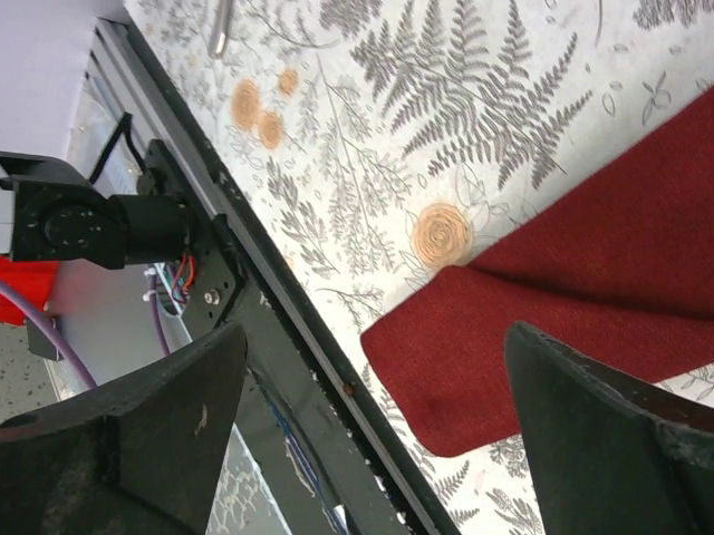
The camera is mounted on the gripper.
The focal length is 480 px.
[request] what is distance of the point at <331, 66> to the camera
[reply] about 12.8 inches
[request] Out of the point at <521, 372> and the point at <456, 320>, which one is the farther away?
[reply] the point at <456, 320>
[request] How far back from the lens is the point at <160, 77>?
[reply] about 19.4 inches
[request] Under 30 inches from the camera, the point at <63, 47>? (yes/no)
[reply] yes
